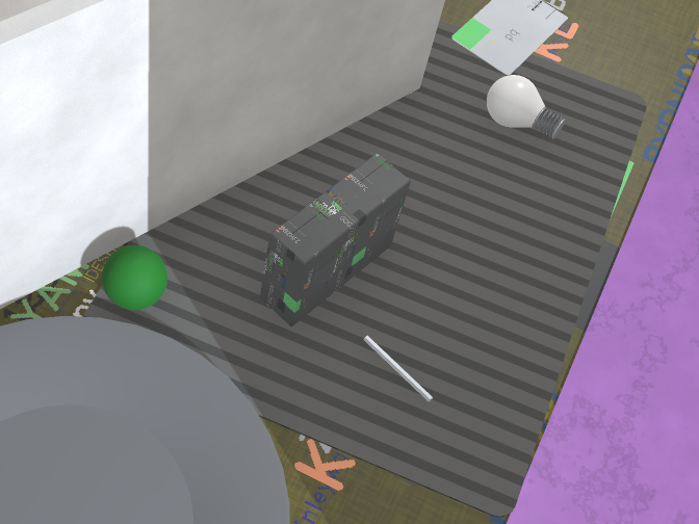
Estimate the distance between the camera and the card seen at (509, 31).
The camera is 91.6 centimetres from the card seen at (509, 31).

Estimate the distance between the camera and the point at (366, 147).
The camera is 83.6 centimetres from the point at (366, 147).

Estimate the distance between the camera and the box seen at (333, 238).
The camera is 69.9 centimetres from the box seen at (333, 238).

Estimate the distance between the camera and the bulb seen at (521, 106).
The camera is 83.6 centimetres from the bulb seen at (521, 106).

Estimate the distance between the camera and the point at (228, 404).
The camera is 69.7 centimetres from the point at (228, 404).

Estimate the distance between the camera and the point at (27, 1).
The camera is 86.1 centimetres from the point at (27, 1).

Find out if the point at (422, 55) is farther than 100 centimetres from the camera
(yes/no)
no

